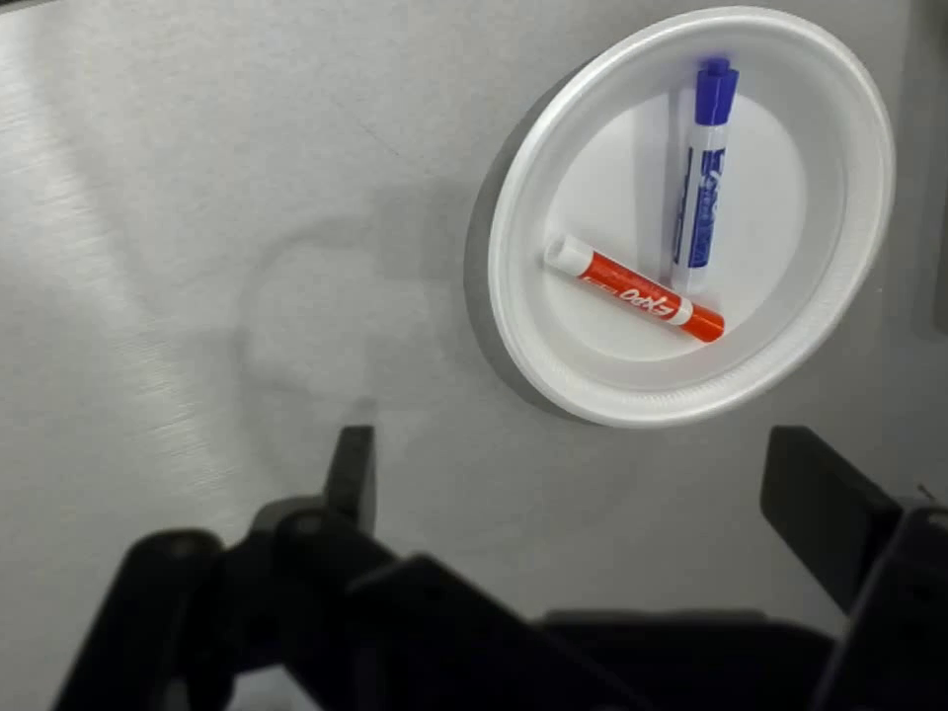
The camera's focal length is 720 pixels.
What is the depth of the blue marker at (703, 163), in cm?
36.8
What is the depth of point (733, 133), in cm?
37.9
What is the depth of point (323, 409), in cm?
40.6
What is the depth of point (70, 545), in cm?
41.0
